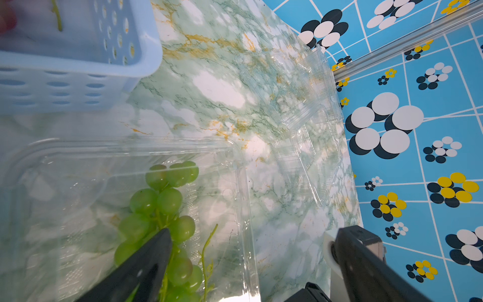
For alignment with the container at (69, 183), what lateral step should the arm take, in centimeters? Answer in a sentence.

The left/right gap between the gripper fingers and the container at (69, 183) measures 13.1 centimeters left.

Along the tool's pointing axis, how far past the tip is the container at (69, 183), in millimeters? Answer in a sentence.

The fingertips would come level with the container at (69, 183) after a forward move of 35 millimeters.

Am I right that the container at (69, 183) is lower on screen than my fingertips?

No.

